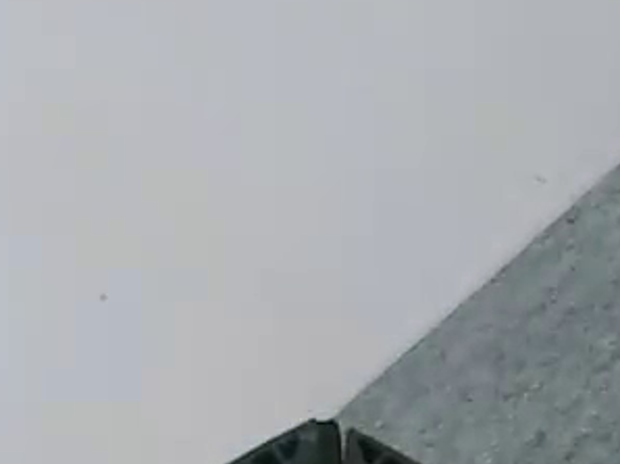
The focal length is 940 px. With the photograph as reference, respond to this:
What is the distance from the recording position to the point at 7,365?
0.438 metres

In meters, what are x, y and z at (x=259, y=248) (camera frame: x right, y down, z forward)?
(-0.025, 0.008, 0.458)

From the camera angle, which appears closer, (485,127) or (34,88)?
(34,88)

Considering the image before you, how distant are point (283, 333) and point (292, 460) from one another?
0.348m

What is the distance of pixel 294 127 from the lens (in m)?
0.452

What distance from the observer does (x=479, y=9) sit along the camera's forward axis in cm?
46.8

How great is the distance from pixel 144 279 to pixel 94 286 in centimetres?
2.2

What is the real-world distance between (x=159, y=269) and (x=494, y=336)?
0.523 ft

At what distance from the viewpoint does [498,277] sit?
1.526 ft

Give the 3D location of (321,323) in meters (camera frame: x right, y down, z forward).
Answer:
(0.006, 0.046, 0.471)

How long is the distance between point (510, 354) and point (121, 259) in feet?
0.601

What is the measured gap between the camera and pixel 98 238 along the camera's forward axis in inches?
17.26

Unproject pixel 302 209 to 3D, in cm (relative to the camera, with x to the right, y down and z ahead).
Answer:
(-0.3, -1.1, 46.0)

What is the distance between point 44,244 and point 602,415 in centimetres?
25.3

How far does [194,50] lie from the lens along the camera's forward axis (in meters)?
0.434

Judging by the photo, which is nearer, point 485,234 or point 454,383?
point 454,383

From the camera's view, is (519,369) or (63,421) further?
(63,421)

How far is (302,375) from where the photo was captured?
0.474m

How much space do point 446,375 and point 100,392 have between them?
0.163m

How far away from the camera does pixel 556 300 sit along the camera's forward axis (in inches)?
16.25

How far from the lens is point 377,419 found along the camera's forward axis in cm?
42.5
